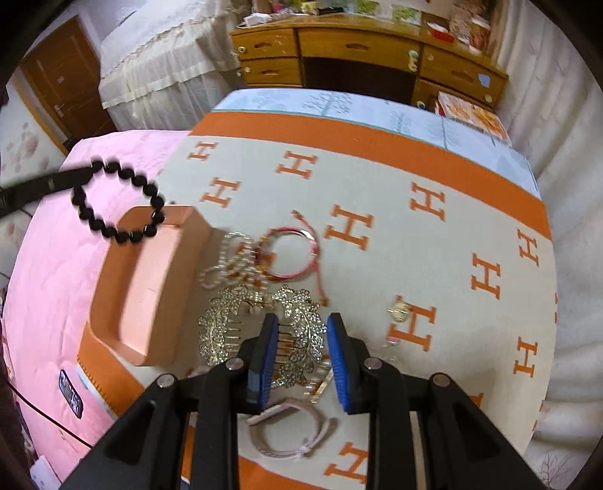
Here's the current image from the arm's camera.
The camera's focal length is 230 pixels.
Input: Can you tell if the spot at (495, 245) is more than 460 mm away from the camera?
a) Yes
b) No
Output: b
Input: Please tell me the depth of the spot at (469, 188) as seen from the camera.
a) 625 mm
b) 246 mm
c) 392 mm
d) 996 mm
Output: b
Input: How far away does the spot at (128, 396) sit from the point where this was shot?
a) 190 mm
b) 302 mm
c) 762 mm
d) 480 mm
Output: a
Input: How far is the spot at (482, 354) from where the picture was taken?
a) 568 mm
b) 171 mm
c) 311 mm
d) 93 mm
Output: b
Input: Need the farther of the spot at (398, 368) and the spot at (141, 218) from the camera.
a) the spot at (141, 218)
b) the spot at (398, 368)
Output: a
Input: depth of the spot at (423, 86)
a) 614 mm
b) 860 mm
Output: a
